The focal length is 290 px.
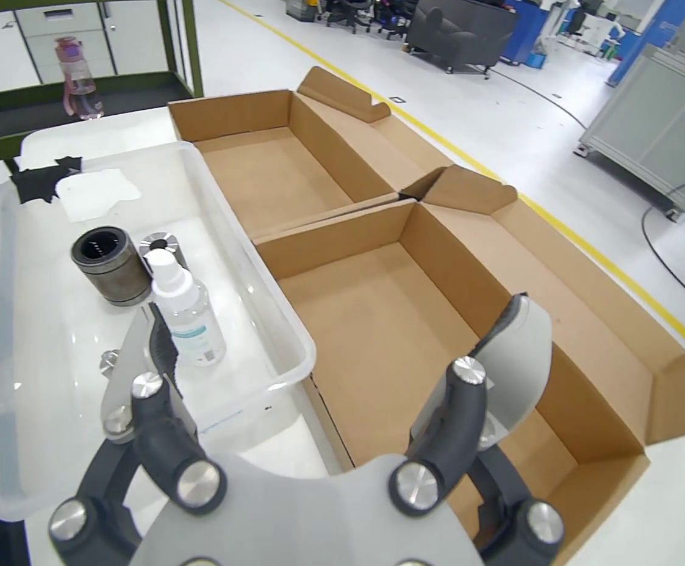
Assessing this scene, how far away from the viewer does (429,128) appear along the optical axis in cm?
210.7

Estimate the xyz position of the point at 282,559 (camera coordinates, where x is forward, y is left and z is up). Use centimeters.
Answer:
(4.7, 1.0, -4.8)

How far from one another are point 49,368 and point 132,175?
21.5 centimetres

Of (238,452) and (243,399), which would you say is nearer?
(243,399)

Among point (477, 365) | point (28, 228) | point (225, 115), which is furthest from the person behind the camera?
point (225, 115)

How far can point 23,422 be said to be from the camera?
21.3 cm

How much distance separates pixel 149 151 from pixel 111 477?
33.9cm

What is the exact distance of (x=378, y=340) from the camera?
1.052 ft

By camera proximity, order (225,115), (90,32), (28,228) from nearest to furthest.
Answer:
1. (28,228)
2. (225,115)
3. (90,32)

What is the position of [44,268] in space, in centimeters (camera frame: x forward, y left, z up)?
(29.9, 34.5, 1.6)

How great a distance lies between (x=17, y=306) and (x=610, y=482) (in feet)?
1.883

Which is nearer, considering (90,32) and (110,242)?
(110,242)

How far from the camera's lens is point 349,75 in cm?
252.6

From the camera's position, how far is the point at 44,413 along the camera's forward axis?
222 millimetres

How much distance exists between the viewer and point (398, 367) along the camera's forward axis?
30.6 centimetres

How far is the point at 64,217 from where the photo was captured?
0.291m

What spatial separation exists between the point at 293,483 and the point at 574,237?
6.737 feet

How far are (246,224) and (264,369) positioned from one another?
201 millimetres

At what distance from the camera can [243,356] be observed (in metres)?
0.288

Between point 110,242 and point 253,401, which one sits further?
point 110,242

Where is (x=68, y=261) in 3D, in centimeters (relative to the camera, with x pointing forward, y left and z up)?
(31.1, 32.5, 2.6)

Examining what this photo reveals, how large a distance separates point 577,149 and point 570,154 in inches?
4.28

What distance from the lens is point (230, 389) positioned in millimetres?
266
